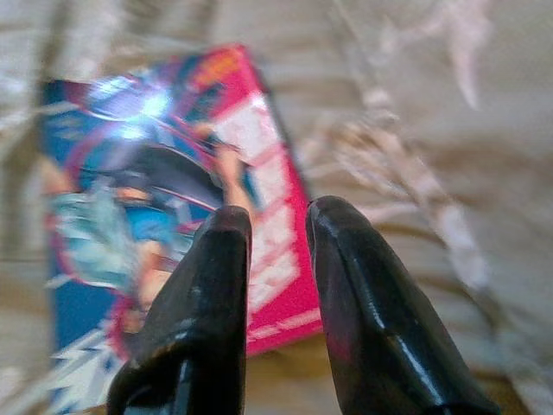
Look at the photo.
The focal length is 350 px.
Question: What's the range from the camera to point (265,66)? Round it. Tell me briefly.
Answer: In this image, the depth of point (265,66) is roughly 25 cm.

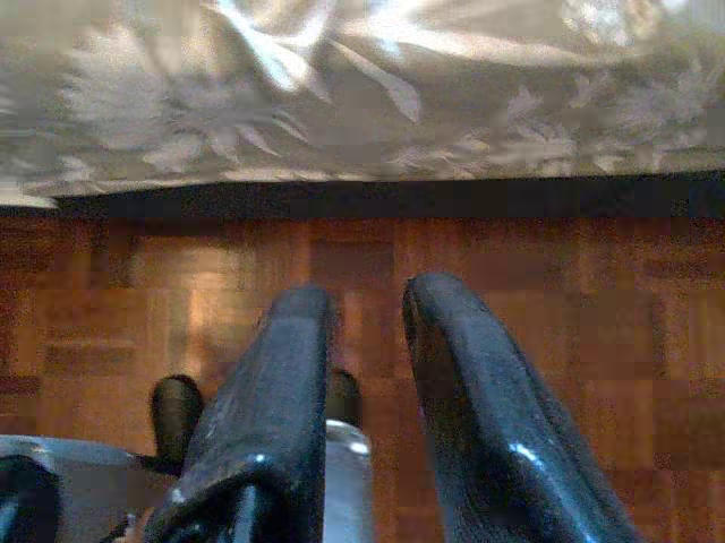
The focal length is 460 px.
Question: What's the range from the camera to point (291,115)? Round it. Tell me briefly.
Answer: In this image, the depth of point (291,115) is roughly 36 cm.

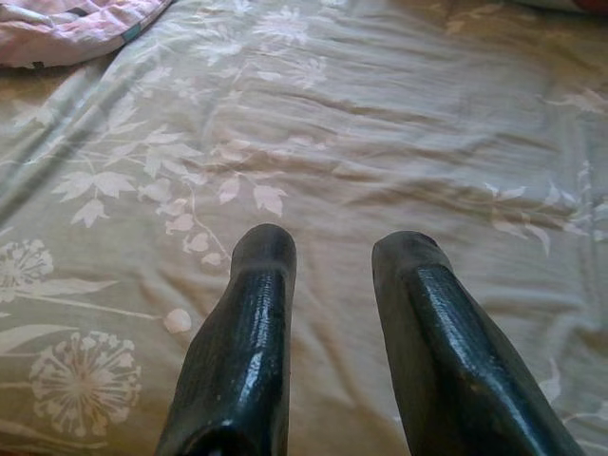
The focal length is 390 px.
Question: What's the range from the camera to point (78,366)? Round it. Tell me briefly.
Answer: In this image, the depth of point (78,366) is roughly 30 cm.

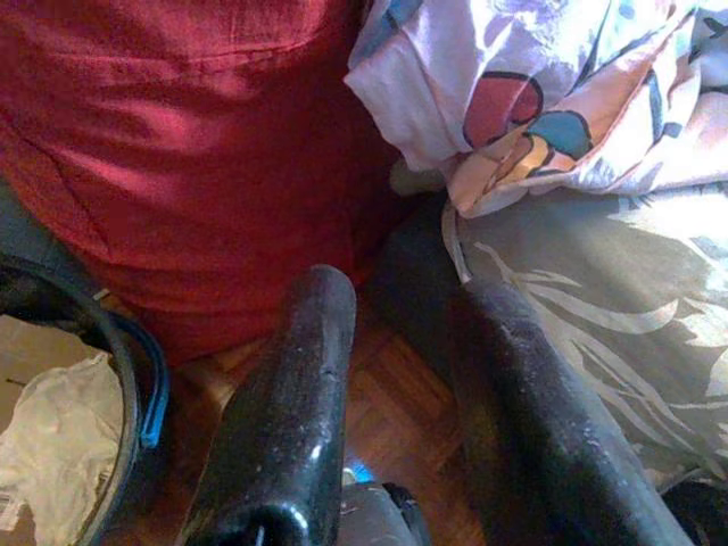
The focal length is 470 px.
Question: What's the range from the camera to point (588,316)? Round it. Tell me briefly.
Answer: In this image, the depth of point (588,316) is roughly 37 cm.

